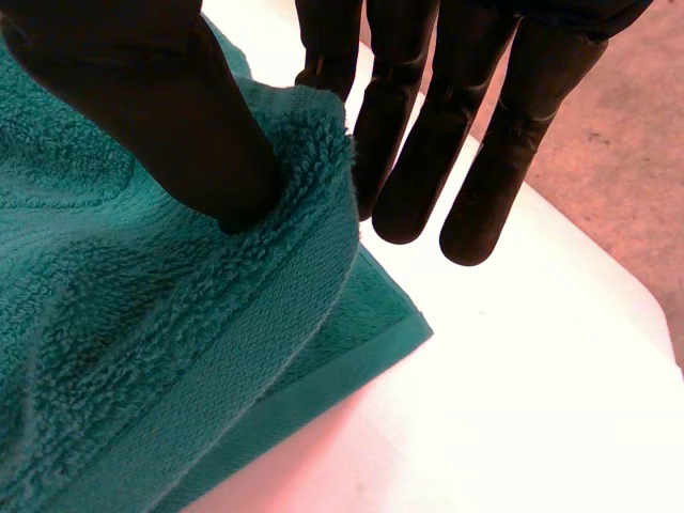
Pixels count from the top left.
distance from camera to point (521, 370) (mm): 313
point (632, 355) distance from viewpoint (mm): 431
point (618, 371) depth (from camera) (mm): 390
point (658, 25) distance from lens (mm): 505
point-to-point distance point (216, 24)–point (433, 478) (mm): 450
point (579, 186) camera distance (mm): 613
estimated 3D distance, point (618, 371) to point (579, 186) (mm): 319
